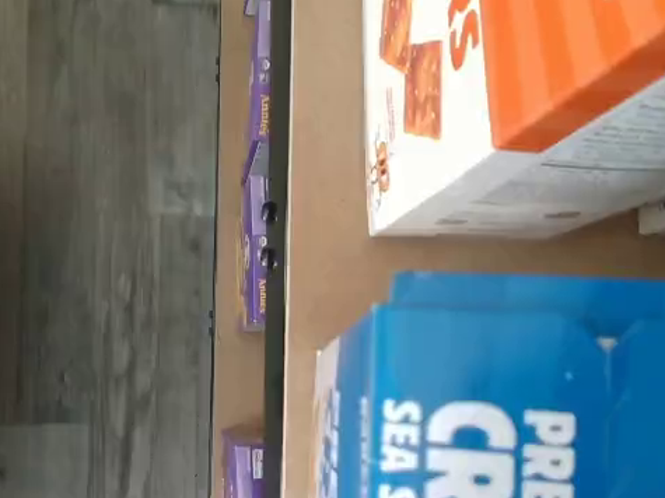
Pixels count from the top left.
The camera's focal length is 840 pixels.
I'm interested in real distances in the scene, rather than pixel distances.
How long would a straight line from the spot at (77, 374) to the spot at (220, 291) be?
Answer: The vector from the spot at (77, 374) to the spot at (220, 291) has a length of 195 mm.
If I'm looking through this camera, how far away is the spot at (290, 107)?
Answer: The range from the camera to the spot at (290, 107) is 329 mm.
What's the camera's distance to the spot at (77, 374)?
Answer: The distance from the camera to the spot at (77, 374) is 979 mm.
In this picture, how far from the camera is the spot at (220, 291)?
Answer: The distance between the lens and the spot at (220, 291) is 956 mm.
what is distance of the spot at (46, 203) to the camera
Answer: The depth at the spot at (46, 203) is 1003 mm.
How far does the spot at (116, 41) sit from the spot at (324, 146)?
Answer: Going straight from the spot at (324, 146) to the spot at (116, 41) covers 797 mm.
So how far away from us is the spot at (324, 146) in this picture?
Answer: Measured from the camera, the spot at (324, 146) is 325 mm away.
